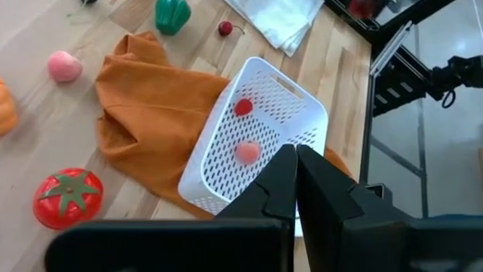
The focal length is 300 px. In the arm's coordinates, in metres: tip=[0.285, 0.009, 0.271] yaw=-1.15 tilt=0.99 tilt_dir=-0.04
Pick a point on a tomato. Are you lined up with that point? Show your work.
Tomato: at (68, 194)
Going straight down, the gripper lands at: (133, 233)
Gap right in the image ~ -0.069 m
Gap up in the image ~ 0.023 m
Image right, in the arm's axes = (cos(yaw), sin(yaw)) = (cos(-1.15), sin(-1.15)) = (0.408, -0.913)
Image up, in the arm's axes = (-sin(yaw), cos(yaw)) = (0.913, 0.408)
Move = gap right * image right + gap up * image up = -0.069 * (0.408, -0.913) + 0.023 * (0.913, 0.408) = (-0.007, 0.072) m
Goal = tip + move = (0.285, 0.009) + (-0.007, 0.072) = (0.278, 0.081) m
Length of the move = sqrt((-0.007)**2 + 0.072**2) = 0.072 m
Lined up (within 0.02 m)? 0.072 >= 0.02, so no
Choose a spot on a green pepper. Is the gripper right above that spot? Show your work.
Green pepper: at (173, 9)
Going straight down, the gripper lands at: (133, 233)
Gap right in the image ~ -0.015 m, after correcting for the viewing angle (in raw pixels, the point is right of the landing spot)
Gap up in the image ~ 0.284 m
Image right, in the arm's axes = (cos(yaw), sin(yaw)) = (cos(-1.15), sin(-1.15)) = (0.408, -0.913)
Image up, in the arm's axes = (-sin(yaw), cos(yaw)) = (0.913, 0.408)
Move = gap right * image right + gap up * image up = -0.015 * (0.408, -0.913) + 0.284 * (0.913, 0.408) = (0.253, 0.130) m
Goal = tip + move = (0.285, 0.009) + (0.253, 0.130) = (0.538, 0.139) m
Length of the move = sqrt(0.253**2 + 0.130**2) = 0.284 m
Lined up (within 0.02 m)? 0.284 >= 0.02, so no
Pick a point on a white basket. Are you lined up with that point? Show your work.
White basket: at (286, 119)
Going straight down, the gripper lands at: (133, 233)
Gap right in the image ~ 0.188 m
Gap up in the image ~ 0.177 m
Image right, in the arm's axes = (cos(yaw), sin(yaw)) = (cos(-1.15), sin(-1.15)) = (0.408, -0.913)
Image up, in the arm's axes = (-sin(yaw), cos(yaw)) = (0.913, 0.408)
Move = gap right * image right + gap up * image up = 0.188 * (0.408, -0.913) + 0.177 * (0.913, 0.408) = (0.238, -0.099) m
Goal = tip + move = (0.285, 0.009) + (0.238, -0.099) = (0.523, -0.090) m
Length of the move = sqrt(0.238**2 + (-0.099)**2) = 0.258 m
Lined up (within 0.02 m)? 0.258 >= 0.02, so no
